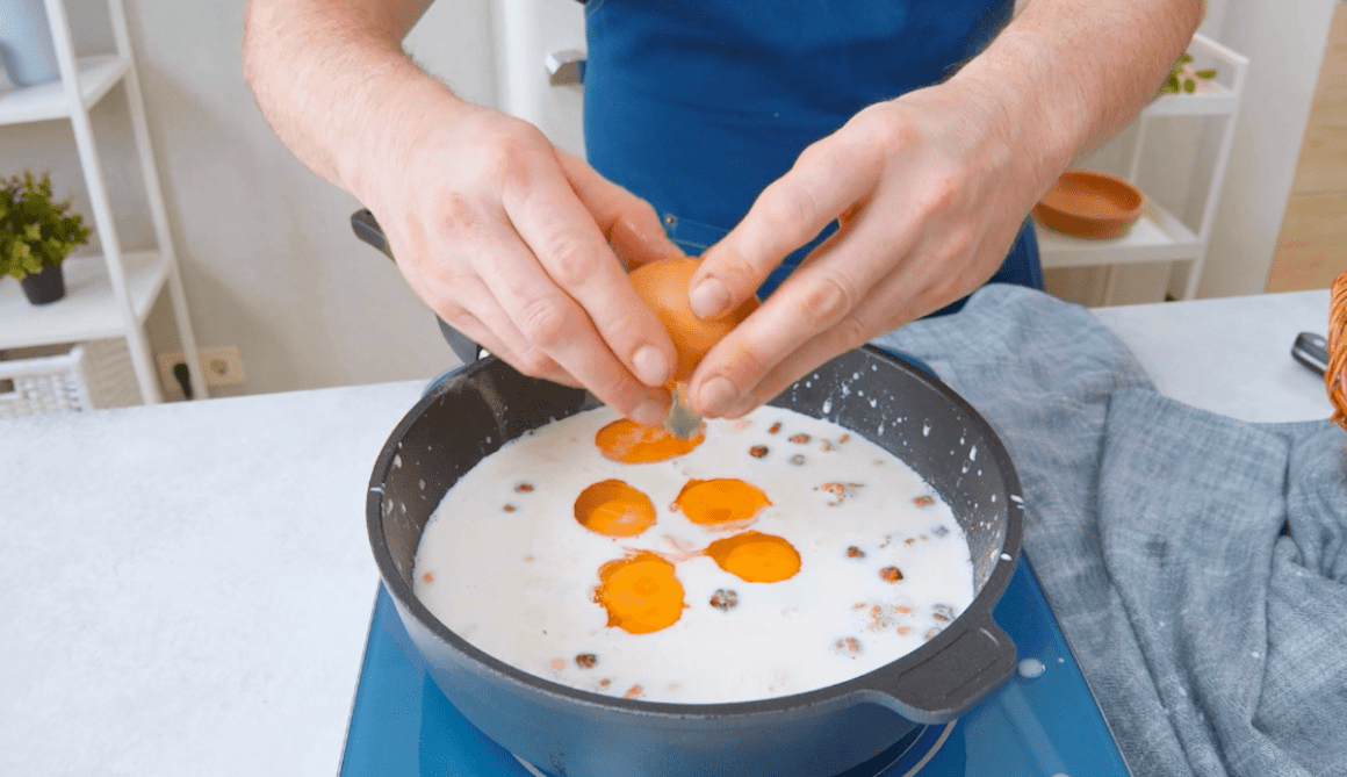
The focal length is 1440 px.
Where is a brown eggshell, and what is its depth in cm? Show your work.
Location: (679, 311)
Edge pixels: (650, 263), (710, 349)
Size in pixels = √((710 − 650)² + (349 − 263)²) = 105 px
Real size ≈ 5.0 cm
Depth = focal length × real size ÷ size in pixels = 1440 × 5.0 ÷ 105 = 68.6 cm
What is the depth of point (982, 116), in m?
0.688
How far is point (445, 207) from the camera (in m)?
0.649
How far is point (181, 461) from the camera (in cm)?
88.2
